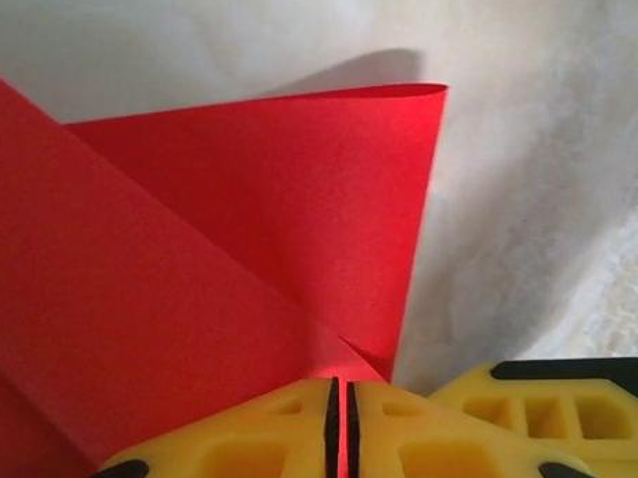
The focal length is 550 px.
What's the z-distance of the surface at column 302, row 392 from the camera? The camera's distance to the surface at column 302, row 392 comes out to 3.4 inches.
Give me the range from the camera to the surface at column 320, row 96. The range from the camera to the surface at column 320, row 96 is 3.0 inches.
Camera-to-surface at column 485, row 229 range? The scene depth at the surface at column 485, row 229 is 5.2 inches.
